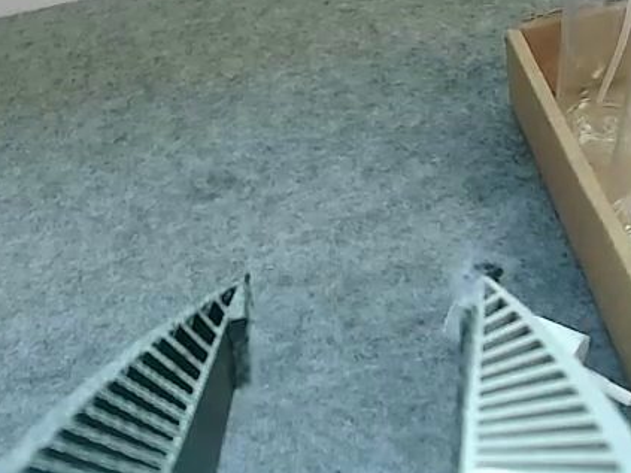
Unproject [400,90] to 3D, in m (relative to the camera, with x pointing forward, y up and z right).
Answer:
(0.330, 0.072, 0.042)

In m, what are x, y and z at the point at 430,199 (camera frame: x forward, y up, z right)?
(0.284, 0.016, 0.048)

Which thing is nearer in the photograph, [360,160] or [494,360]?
[494,360]

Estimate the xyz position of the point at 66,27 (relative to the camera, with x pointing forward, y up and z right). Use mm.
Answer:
(434, 139, -166)

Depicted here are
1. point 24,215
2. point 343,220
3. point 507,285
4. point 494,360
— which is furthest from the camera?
point 24,215

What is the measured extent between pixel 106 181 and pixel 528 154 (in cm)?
19.9

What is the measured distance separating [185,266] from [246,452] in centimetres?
8.8

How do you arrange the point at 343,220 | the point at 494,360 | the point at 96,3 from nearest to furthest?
the point at 494,360 < the point at 343,220 < the point at 96,3

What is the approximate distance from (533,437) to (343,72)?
282 mm

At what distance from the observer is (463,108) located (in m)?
0.315

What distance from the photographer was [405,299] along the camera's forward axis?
25.7 cm

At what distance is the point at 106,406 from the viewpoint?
0.096 m

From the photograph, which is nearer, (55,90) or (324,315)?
(324,315)

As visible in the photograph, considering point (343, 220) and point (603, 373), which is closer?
point (603, 373)

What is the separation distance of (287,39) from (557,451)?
323 mm

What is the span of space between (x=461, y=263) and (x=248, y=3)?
0.233 m

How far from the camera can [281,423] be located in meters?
0.236

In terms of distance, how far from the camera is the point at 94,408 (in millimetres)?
96

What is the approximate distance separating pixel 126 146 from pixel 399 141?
0.142 m

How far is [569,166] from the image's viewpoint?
0.765ft

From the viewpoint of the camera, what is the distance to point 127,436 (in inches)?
3.66

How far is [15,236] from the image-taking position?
32.0 centimetres

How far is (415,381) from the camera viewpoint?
23.7cm
